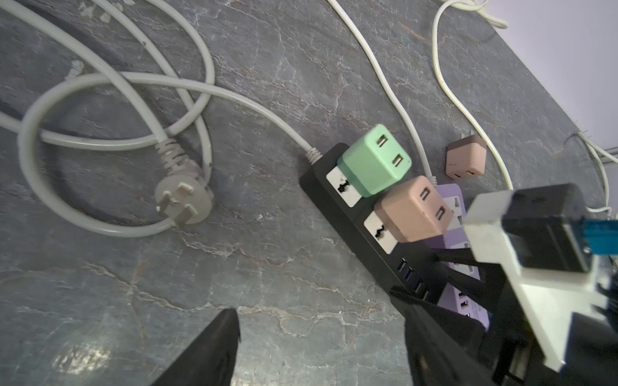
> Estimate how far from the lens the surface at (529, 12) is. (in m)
That's 0.424 m.
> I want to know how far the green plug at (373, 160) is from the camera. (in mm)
167 mm.
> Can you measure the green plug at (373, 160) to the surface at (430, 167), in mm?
It comes to 182 mm.
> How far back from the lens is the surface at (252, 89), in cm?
It's roughly 22.3 cm from the lens.
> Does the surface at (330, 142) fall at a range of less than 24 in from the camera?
Yes
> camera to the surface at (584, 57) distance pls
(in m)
The depth is 0.456 m.
